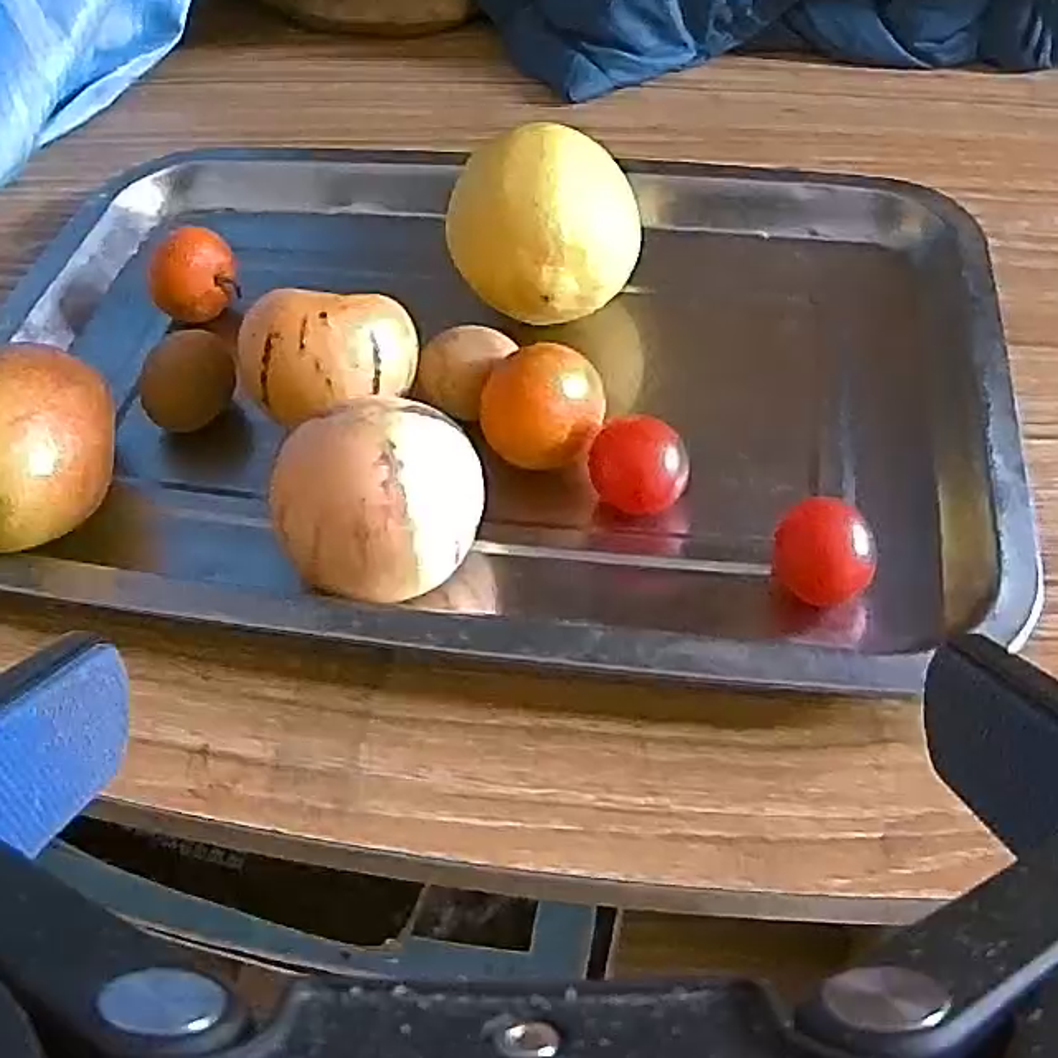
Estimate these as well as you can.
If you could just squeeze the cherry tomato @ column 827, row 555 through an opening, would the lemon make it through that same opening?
No.
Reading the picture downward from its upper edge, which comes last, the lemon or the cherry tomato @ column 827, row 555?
The cherry tomato.
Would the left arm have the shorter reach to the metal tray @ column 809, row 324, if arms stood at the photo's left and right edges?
No.
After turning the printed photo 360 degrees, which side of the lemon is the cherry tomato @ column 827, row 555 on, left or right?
Right.
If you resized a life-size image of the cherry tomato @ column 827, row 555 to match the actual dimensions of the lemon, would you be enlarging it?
Yes.
